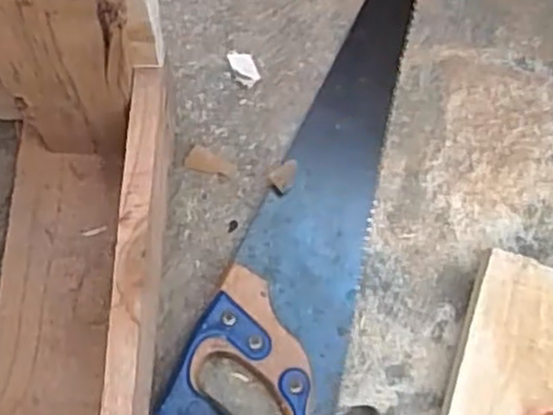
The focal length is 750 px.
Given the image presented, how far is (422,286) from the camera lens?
0.602 metres

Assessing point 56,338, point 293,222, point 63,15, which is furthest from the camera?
point 293,222

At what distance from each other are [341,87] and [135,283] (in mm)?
275

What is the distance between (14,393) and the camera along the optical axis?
52.9cm

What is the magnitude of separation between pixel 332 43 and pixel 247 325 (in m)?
0.260

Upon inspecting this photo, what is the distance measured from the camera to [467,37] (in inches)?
26.35

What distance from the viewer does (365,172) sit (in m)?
0.624

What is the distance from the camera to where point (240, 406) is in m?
0.563

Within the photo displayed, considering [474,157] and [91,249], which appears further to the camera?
[474,157]

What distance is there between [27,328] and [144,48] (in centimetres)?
22.5

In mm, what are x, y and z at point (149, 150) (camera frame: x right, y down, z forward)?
(-83, -37, 483)

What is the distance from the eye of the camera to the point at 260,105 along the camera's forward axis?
630mm

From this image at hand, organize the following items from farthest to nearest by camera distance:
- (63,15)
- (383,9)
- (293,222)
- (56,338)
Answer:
(383,9) > (293,222) > (56,338) > (63,15)

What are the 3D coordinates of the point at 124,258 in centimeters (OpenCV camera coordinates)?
(-9.5, 3.1, 46.3)

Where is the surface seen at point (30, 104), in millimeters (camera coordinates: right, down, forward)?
(-161, -67, 484)

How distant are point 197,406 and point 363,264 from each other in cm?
17.0

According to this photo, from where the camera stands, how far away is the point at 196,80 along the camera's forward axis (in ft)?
2.083

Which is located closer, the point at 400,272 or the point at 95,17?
the point at 95,17

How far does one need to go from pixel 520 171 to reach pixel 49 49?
396 millimetres

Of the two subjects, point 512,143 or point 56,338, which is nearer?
point 56,338

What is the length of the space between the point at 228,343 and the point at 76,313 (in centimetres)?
11.4

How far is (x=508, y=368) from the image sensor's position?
1.807 feet

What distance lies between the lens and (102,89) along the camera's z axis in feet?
1.514
